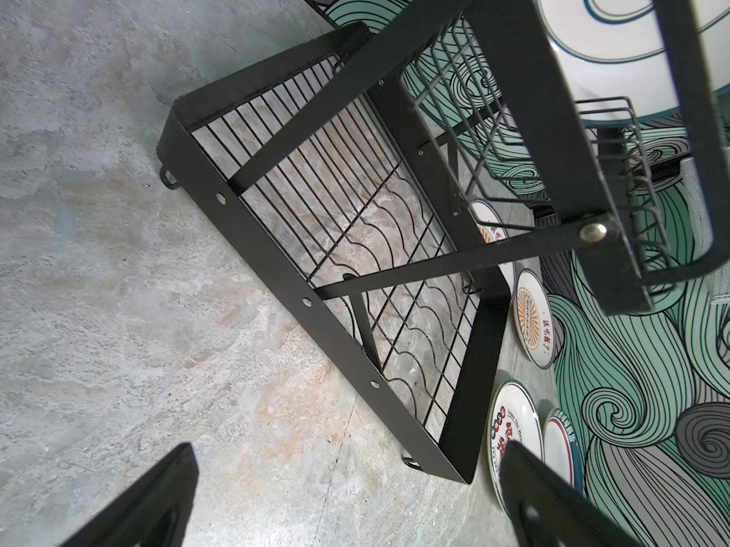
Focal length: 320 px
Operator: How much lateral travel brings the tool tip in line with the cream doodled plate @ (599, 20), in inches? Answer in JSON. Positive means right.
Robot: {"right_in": 7.2}
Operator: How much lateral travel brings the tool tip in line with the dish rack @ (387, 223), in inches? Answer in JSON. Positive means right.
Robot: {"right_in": 2.2}
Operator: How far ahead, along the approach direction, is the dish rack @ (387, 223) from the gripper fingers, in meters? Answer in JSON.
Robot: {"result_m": 0.337}
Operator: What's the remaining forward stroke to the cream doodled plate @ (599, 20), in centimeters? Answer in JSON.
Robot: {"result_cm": 21.5}
